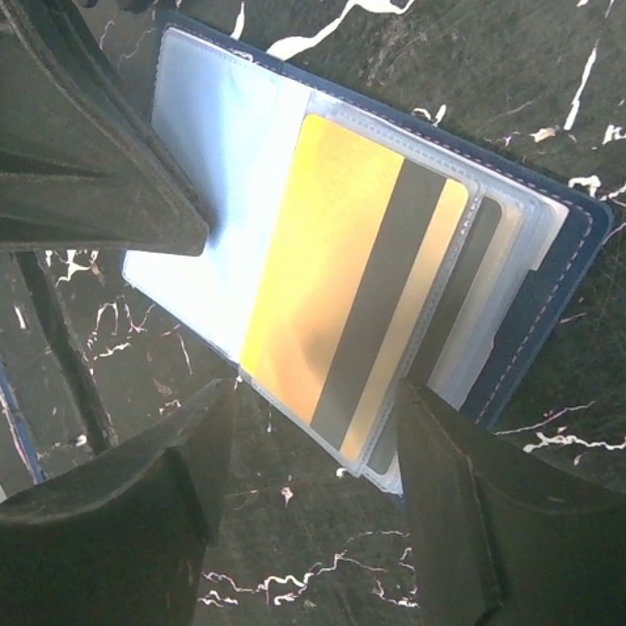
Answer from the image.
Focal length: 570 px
Decreasing the gripper's distance from the yellow-orange credit card @ x=372, y=210 requires a lateral move to the right.
Direction to move the gripper sideways, away from the card holder @ x=396, y=258: left.
